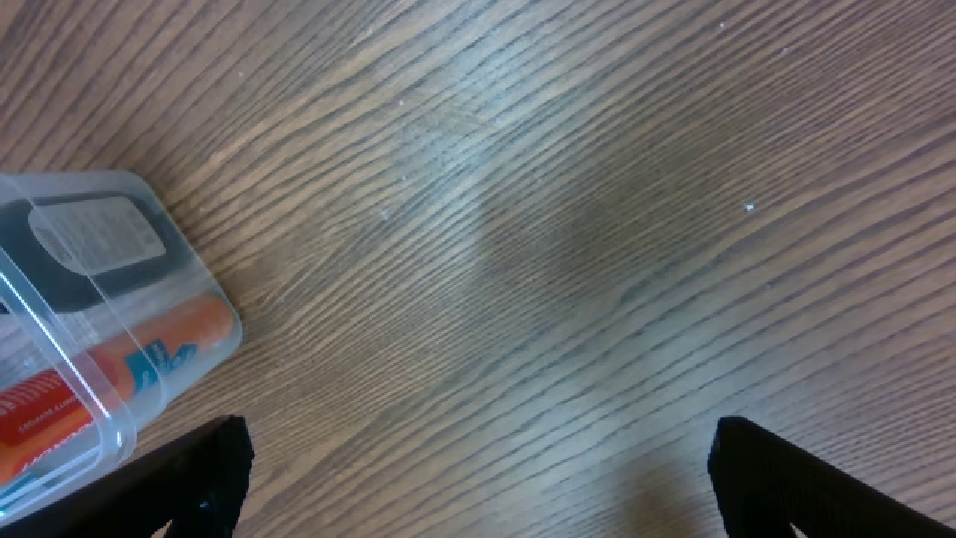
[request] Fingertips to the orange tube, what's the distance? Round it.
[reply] 16 centimeters
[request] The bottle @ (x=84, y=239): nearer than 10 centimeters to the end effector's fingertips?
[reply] no
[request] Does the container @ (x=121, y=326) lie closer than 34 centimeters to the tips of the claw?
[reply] yes
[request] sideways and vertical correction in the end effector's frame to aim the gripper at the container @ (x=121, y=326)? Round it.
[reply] left by 14 centimeters and down by 3 centimeters
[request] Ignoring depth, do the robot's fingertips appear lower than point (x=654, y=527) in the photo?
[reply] no
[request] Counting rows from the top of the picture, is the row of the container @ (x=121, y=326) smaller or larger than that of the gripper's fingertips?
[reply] smaller
